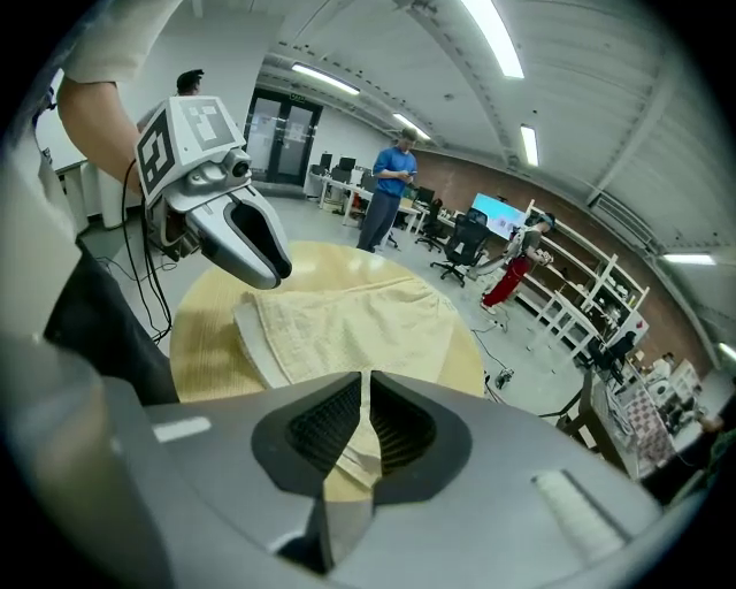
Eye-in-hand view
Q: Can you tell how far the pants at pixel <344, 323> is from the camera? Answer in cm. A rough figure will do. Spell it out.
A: Twenty-nine centimetres.
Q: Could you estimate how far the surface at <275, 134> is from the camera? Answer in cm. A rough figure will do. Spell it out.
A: Three hundred thirteen centimetres.
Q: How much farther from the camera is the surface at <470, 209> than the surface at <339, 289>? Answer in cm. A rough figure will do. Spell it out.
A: One hundred seventy-two centimetres.
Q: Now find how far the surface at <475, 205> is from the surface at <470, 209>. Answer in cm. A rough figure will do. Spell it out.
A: Two hundred twelve centimetres.
